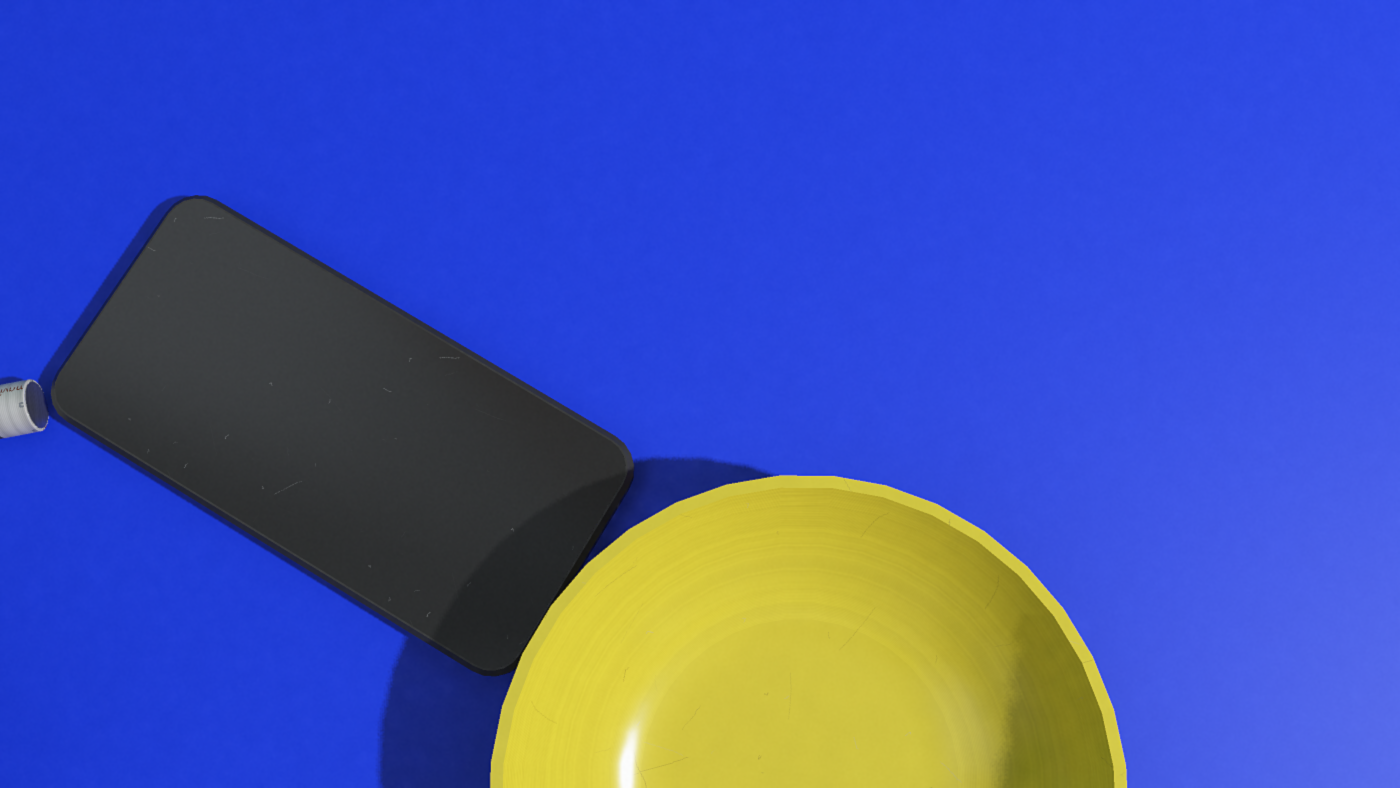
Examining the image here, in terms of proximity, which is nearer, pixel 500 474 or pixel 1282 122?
pixel 500 474

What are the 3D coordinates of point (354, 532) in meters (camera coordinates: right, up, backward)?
(-0.091, -0.037, -0.373)

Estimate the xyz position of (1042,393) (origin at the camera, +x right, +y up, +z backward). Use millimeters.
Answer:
(94, 0, -387)

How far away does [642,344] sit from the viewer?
390 mm

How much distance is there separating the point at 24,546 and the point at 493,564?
0.421ft

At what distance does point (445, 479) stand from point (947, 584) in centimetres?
13.4

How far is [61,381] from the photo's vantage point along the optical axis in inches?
14.95

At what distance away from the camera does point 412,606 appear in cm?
36.9

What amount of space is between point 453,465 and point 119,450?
0.090m

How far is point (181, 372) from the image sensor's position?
0.380m

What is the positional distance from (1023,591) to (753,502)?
0.228ft

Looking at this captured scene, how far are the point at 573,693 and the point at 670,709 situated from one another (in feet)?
0.095

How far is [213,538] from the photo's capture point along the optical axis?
0.381 meters

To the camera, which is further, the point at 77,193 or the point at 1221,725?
the point at 77,193

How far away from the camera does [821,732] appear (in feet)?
1.207

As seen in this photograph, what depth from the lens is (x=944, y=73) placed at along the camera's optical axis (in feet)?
1.322

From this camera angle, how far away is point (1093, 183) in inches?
15.64

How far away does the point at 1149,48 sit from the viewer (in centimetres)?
40.4

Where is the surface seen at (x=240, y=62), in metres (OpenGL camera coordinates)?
(-0.132, 0.095, -0.404)

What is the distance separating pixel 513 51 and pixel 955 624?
0.662 feet

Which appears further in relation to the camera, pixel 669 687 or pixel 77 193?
pixel 77 193
